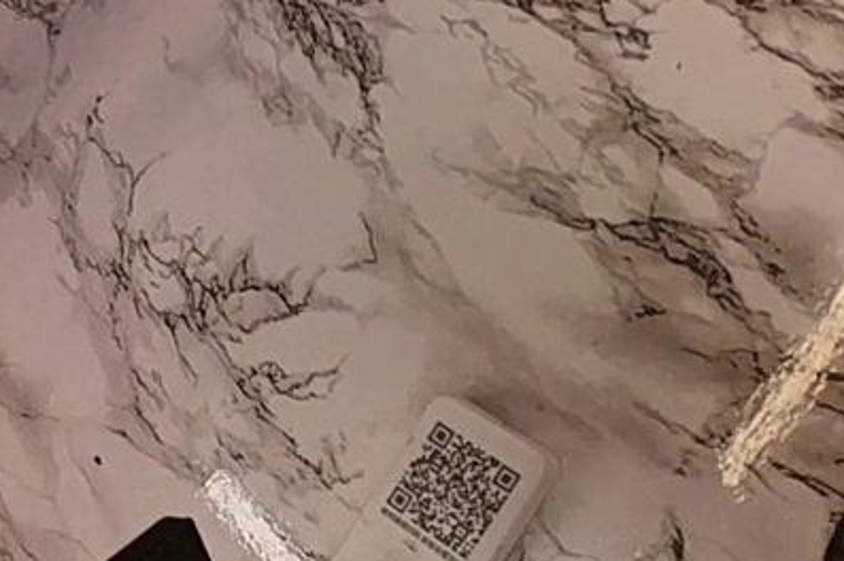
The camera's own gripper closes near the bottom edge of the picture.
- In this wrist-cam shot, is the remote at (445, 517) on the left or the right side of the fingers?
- left
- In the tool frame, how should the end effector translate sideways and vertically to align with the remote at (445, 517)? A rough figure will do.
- left 1 inch, then down 2 inches
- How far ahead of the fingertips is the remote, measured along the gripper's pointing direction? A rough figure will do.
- 2 inches
